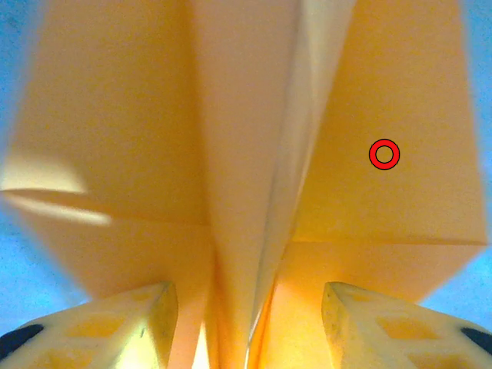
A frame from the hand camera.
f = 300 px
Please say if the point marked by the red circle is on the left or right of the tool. right
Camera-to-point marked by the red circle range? roughly 9.9cm
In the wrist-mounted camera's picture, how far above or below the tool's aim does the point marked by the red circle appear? 3.3cm up
